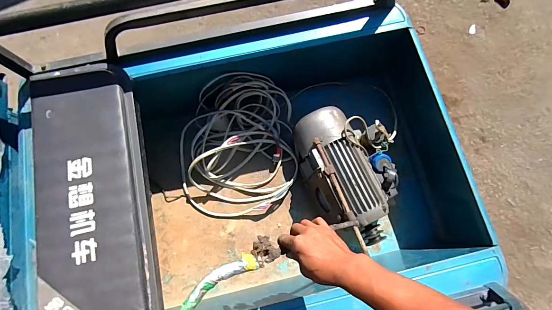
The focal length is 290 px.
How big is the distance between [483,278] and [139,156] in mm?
810

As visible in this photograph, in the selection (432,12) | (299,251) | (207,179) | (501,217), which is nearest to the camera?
(299,251)

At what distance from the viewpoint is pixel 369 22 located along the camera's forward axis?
75.0 centimetres

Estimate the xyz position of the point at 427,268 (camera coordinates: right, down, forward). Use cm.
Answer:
(33.9, 25.3, 63.4)

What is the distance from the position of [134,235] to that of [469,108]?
132.2 cm

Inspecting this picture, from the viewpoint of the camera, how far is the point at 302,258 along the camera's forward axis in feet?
1.47

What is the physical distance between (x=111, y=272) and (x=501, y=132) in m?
1.44

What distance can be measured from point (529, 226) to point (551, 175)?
216 millimetres

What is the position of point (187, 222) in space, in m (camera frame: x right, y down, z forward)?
(-0.268, 0.204, 0.869)

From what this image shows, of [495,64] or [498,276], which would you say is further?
[495,64]

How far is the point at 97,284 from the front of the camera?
56.7 centimetres

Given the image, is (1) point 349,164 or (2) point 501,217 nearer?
(1) point 349,164

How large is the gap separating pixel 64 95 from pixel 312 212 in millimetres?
692

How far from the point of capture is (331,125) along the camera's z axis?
775mm

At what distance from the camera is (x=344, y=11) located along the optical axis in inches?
30.74

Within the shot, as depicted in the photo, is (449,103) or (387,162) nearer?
(387,162)

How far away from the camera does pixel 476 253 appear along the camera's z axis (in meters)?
0.63

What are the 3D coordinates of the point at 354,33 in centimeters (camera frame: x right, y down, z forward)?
(20.8, -32.2, 75.4)

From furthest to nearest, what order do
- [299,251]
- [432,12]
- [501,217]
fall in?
[432,12] → [501,217] → [299,251]

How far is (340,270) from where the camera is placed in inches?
16.26

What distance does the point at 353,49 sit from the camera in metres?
0.92

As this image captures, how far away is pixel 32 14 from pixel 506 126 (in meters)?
1.55

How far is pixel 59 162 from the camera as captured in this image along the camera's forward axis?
61.2 cm
